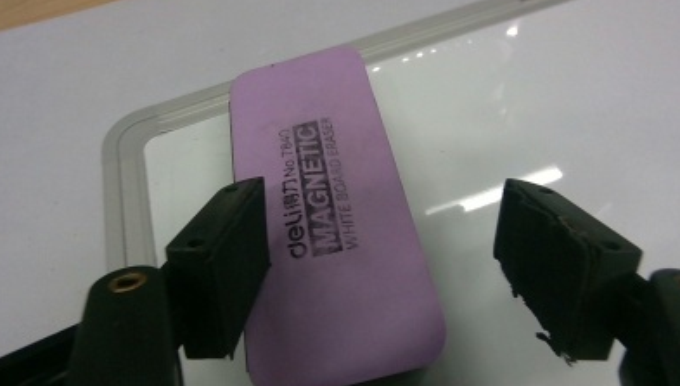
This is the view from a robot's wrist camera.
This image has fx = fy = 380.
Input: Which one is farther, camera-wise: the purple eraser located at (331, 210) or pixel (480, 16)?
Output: Pixel (480, 16) sits farther back.
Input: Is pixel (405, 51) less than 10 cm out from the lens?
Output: no
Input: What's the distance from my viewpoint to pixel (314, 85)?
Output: I'd estimate 14.0 cm.
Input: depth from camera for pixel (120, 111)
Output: Looks like 18.9 cm.
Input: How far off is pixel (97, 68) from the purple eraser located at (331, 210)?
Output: Somewhere around 17.5 cm.
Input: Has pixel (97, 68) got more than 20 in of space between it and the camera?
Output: no
